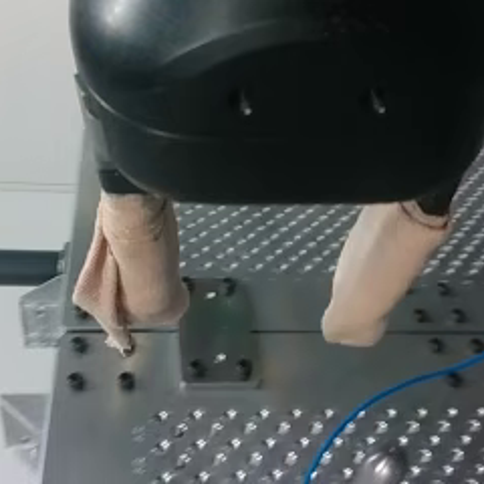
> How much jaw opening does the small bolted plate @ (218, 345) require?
49 mm wide.
